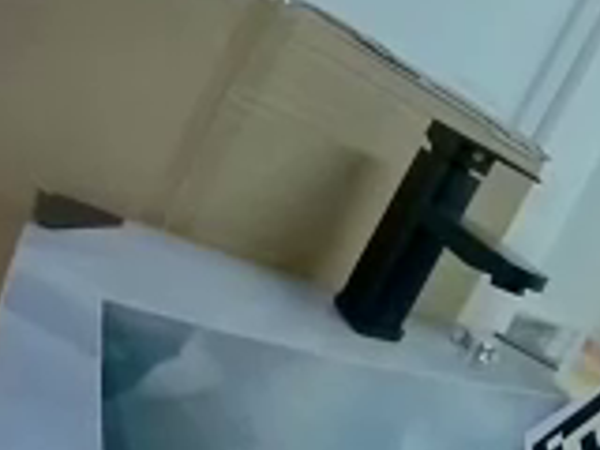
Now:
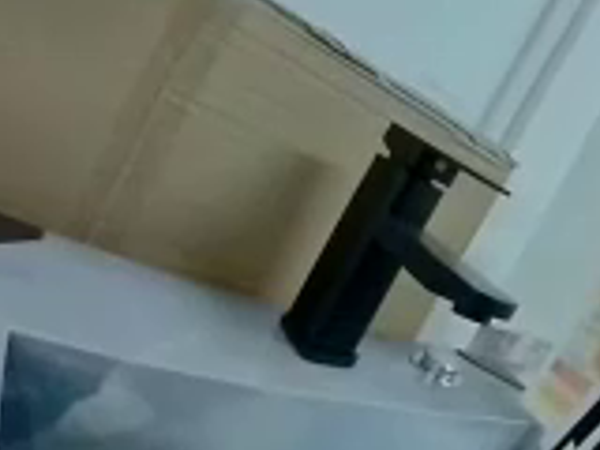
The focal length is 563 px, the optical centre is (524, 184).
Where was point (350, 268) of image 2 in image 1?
[397, 251]
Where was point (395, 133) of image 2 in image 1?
[436, 128]
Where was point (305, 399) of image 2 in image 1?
[359, 366]
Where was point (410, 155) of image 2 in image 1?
[450, 148]
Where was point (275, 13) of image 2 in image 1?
[326, 22]
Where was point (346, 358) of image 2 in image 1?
[394, 333]
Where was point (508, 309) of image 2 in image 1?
[541, 282]
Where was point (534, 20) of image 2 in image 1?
[562, 23]
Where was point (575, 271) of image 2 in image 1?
out of view
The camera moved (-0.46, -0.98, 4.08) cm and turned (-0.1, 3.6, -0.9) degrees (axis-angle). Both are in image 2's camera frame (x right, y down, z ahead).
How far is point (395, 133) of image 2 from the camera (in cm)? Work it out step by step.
In image 1: (436, 128)
Lens distortion: small
Without the rotation = (436, 128) rotated by (0.1, -3.6, 0.9) degrees = (400, 125)
Parallax in y = 125 - 133 = -8 px, too small to triangulate
Depth by eye ≈ 38.3 cm
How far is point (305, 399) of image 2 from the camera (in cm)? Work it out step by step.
In image 1: (359, 366)
Lens distortion: too large to triangulate
Depth by eye ≈ 32.4 cm
